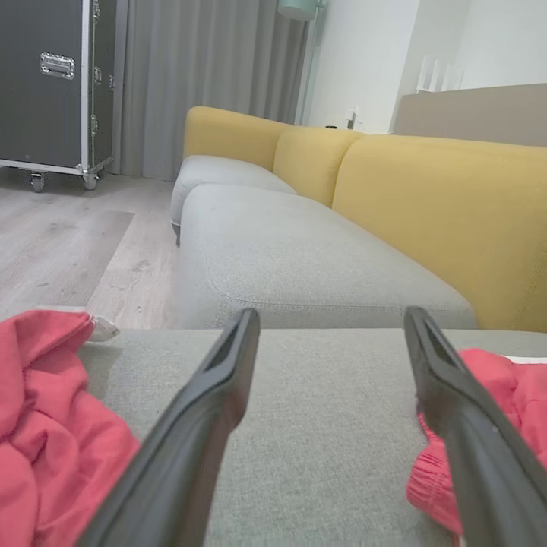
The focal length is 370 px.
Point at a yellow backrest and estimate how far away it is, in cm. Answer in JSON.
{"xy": [523, 219], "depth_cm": 74.0}
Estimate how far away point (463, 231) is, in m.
0.882
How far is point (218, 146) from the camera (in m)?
2.491
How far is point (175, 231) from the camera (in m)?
1.678
